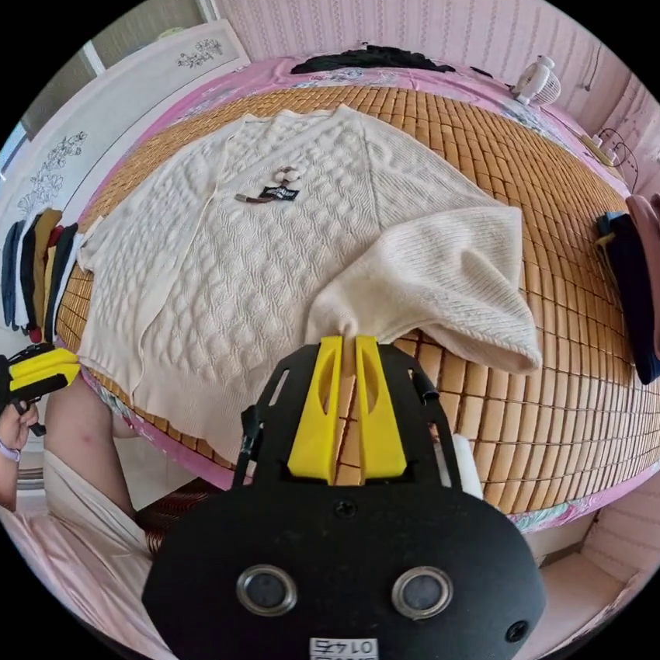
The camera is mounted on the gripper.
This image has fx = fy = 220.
The depth of the spot at pixel (239, 514) is 4.0 centimeters.
From where the picture was taken, the spot at pixel (309, 522) is about 4.0 centimeters away.
In this image, the depth of the spot at pixel (452, 497) is roughly 4.0 centimeters.
Measured from the camera, the spot at pixel (351, 492) is 4.6 centimeters away.
Straight-line distance, the spot at pixel (452, 497) to the spot at pixel (309, 522): 3.7 centimeters.
Seen from the camera, the spot at pixel (328, 505) lies at a depth of 4.3 centimeters.
